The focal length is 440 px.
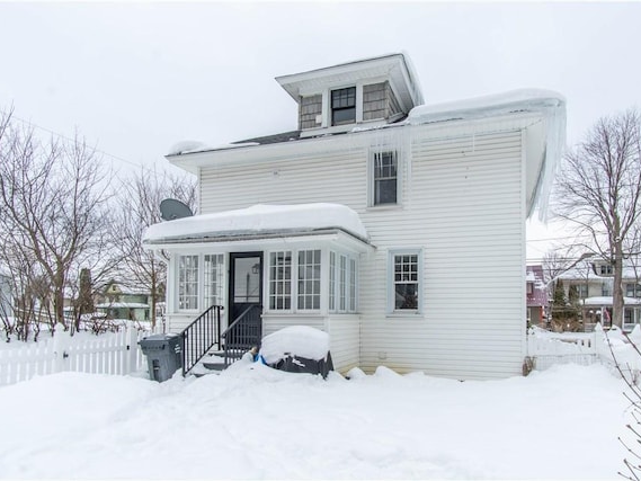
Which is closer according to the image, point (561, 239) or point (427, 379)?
point (427, 379)

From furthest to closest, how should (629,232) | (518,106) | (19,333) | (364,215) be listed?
(629,232), (19,333), (364,215), (518,106)

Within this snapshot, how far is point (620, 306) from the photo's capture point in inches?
788

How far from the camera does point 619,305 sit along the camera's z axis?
20.0 meters

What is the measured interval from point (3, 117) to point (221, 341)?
9.99 metres

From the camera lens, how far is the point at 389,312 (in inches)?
387

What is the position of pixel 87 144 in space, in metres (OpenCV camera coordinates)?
(-7.88, -3.24, 14.89)

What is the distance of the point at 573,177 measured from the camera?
21.3 meters

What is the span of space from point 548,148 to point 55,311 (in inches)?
563

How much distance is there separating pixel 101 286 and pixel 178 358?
30.9ft

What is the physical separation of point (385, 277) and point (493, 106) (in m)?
4.27

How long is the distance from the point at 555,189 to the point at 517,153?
1535 centimetres

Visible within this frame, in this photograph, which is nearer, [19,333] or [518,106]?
[518,106]

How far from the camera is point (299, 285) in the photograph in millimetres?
9004

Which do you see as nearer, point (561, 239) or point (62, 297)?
point (62, 297)

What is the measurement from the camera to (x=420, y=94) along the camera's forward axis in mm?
12851

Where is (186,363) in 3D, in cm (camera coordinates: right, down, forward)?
(-262, 241, 858)

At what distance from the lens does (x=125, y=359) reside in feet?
28.4

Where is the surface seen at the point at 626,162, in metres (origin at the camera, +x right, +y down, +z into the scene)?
(14.00, -3.55, 19.57)

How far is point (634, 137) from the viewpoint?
19283mm

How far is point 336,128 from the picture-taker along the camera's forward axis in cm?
1111

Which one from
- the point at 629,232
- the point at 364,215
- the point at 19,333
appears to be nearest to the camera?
the point at 364,215

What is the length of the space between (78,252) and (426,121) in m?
11.9
